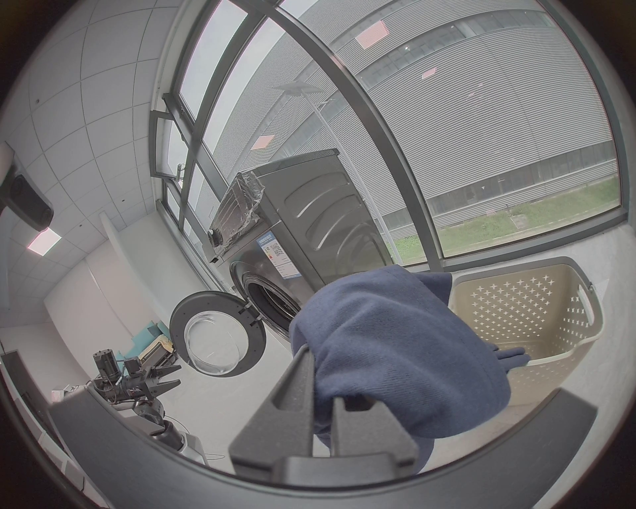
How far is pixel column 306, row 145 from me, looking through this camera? 944 millimeters
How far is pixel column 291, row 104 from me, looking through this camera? 832 millimeters
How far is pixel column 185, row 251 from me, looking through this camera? 3330 millimeters
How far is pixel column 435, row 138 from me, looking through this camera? 609 millimeters
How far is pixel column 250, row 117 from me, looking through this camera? 1023 millimeters
